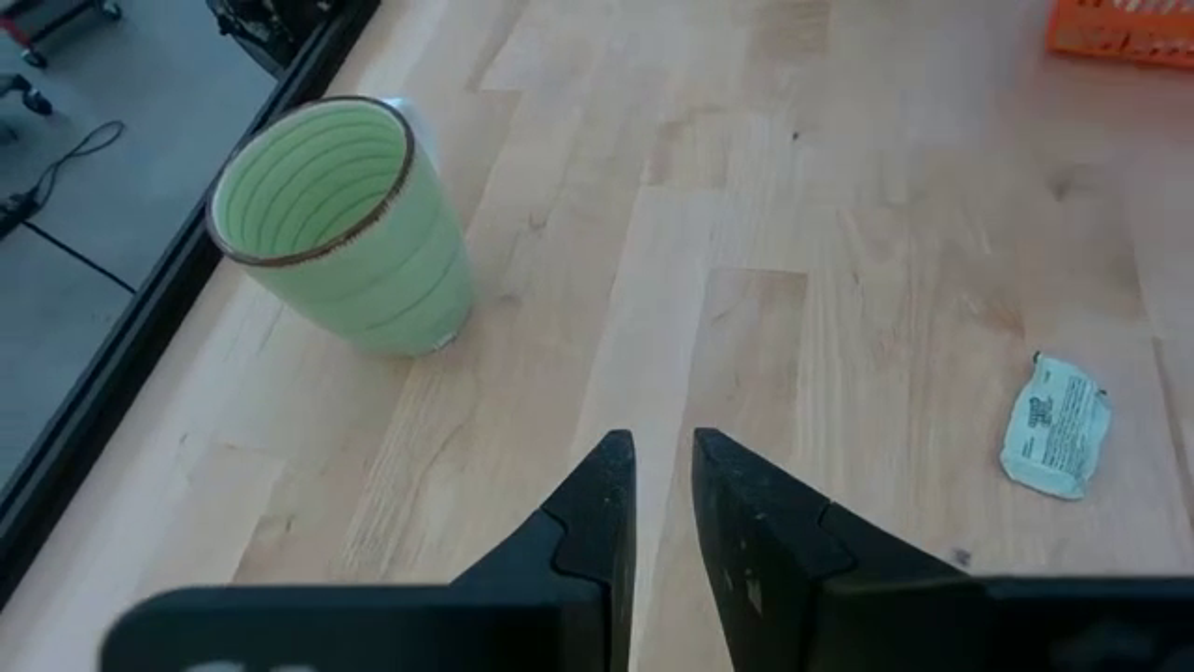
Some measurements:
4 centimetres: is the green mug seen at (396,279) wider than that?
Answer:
Yes
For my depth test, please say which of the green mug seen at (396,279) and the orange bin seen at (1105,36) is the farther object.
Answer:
The orange bin
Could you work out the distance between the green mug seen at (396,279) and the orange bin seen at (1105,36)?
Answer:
~14.8 inches
